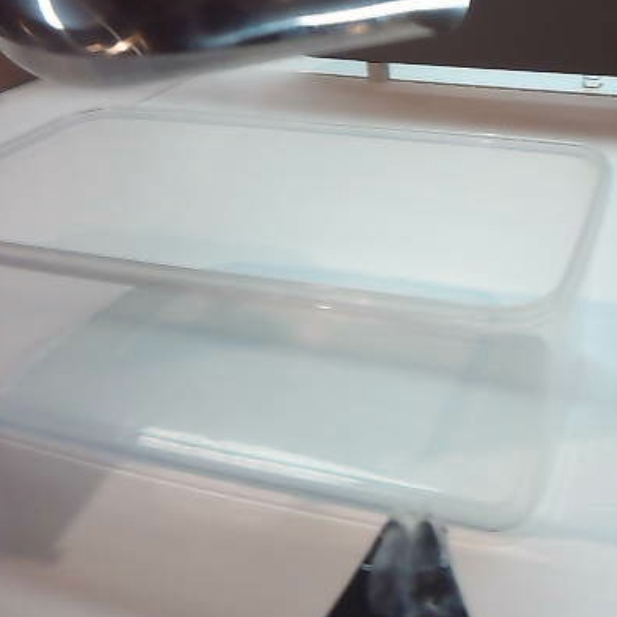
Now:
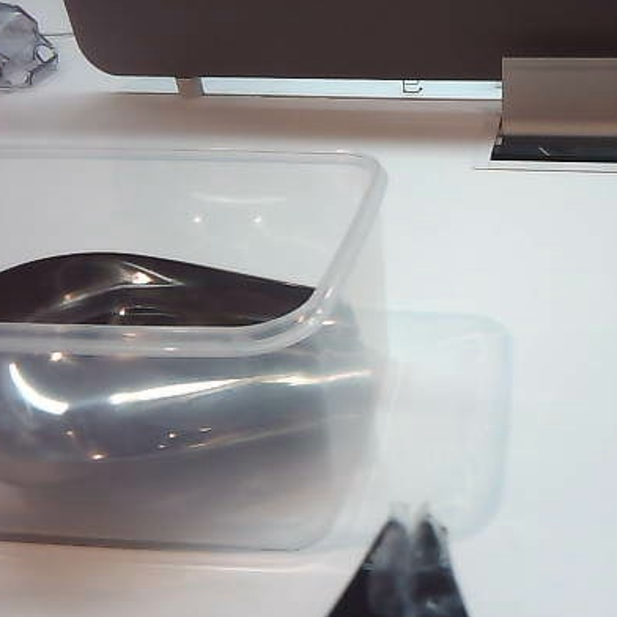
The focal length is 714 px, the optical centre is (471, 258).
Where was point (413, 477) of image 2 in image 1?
[611, 476]
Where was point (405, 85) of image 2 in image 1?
[585, 80]
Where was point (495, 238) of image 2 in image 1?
out of view
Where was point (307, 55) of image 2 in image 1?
[495, 46]
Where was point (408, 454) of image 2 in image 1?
[605, 452]
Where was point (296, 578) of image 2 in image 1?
[500, 558]
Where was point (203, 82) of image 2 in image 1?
[391, 68]
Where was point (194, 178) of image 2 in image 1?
[416, 160]
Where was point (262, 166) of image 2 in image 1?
[483, 152]
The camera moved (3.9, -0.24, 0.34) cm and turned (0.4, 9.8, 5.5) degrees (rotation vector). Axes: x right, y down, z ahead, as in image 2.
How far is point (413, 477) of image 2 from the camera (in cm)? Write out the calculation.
Same point in image 1: (611, 476)
Lens distortion: small
Corrected for the turn = (611, 476) rotated by (-0.4, -9.8, -5.5) degrees = (507, 468)
Shift in x = 507 − 413 = 94 px
Pixels from centre = 507 − 471 = 36 px
Depth = (focal length × move right − pixels from centre × move ahead) / shift = (714 × 3.9 − 36 × 0.34) / 94 = (2784.6 − 12.24) / 94 = 2772.36 / 94 = 29.5 cm
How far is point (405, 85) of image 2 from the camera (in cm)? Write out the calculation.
Same point in image 1: (585, 80)
Lens distortion: small
Corrected for the turn = (585, 80) rotated by (-0.4, -9.8, -5.5) degrees = (445, 83)
Shift in x = 445 − 405 = 40 px
Pixels from centre = 445 − 471 = -26 px
Depth = (focal length × move right − pixels from centre × move ahead) / shift = (714 × 3.9 − (-26) × 0.34) / 40 = (2784.6 − (-8.84)) / 40 = 2793.44 / 40 = 69.8 cm
